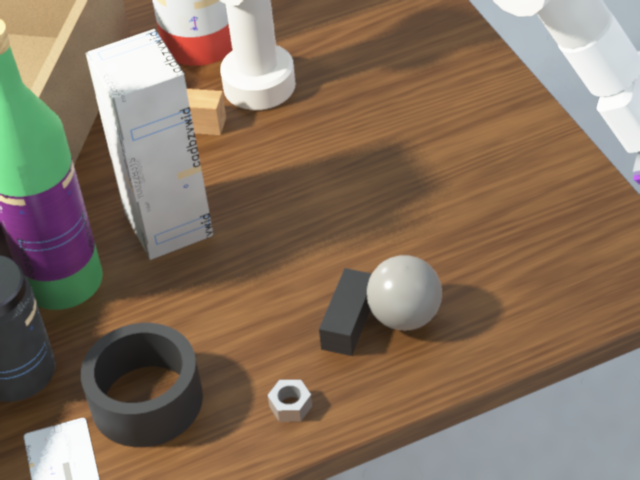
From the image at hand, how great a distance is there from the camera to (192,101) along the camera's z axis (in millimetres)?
1474

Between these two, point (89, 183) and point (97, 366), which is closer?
point (97, 366)

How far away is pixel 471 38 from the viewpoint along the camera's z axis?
1567mm

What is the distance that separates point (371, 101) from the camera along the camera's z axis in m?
1.508

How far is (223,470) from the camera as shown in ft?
3.956

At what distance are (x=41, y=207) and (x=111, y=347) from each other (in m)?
0.135

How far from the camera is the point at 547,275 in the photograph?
1.327m

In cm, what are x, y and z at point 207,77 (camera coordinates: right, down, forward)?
(-12.1, -17.5, 155.4)

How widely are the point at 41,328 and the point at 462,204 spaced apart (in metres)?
0.423

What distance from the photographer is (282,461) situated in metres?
1.208

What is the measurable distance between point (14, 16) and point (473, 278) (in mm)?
623

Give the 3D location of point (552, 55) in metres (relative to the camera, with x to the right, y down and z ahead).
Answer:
(0.449, -0.357, 2.785)

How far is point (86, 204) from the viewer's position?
56.46 inches

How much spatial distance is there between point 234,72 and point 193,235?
213 mm

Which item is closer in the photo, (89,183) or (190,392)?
(190,392)

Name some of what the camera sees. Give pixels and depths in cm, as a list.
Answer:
- nut (286, 392): 124.7 cm
- ball (404, 292): 124.8 cm

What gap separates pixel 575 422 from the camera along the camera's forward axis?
2197 millimetres

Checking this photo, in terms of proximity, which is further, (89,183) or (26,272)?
(89,183)
